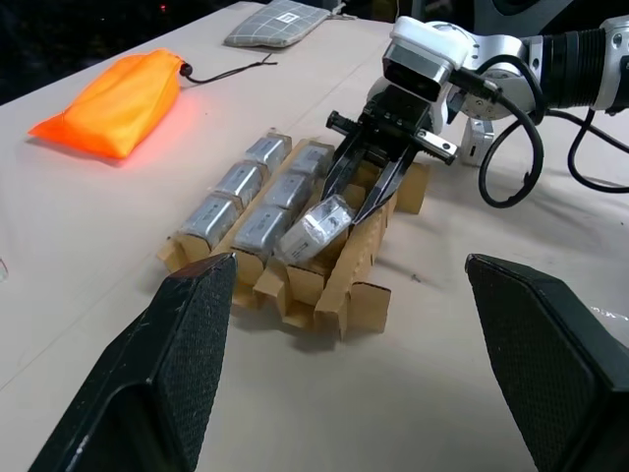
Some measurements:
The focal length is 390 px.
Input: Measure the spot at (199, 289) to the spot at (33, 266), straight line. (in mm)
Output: approximately 310 millimetres
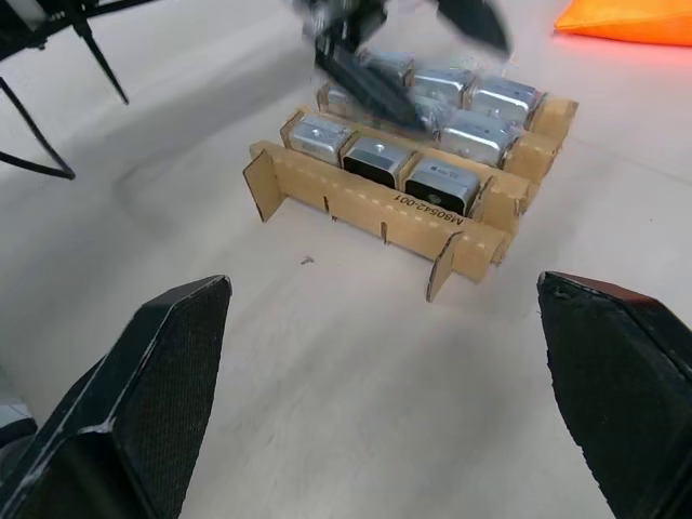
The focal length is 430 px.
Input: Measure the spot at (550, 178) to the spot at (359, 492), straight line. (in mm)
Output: approximately 233 millimetres
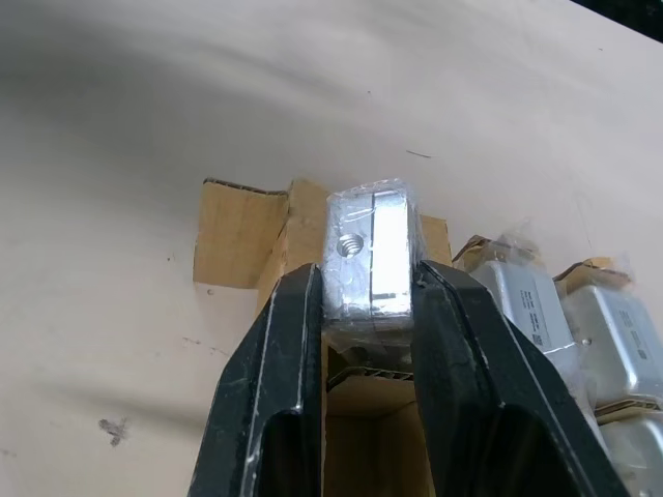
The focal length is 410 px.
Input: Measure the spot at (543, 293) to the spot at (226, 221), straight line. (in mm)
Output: approximately 99 millimetres
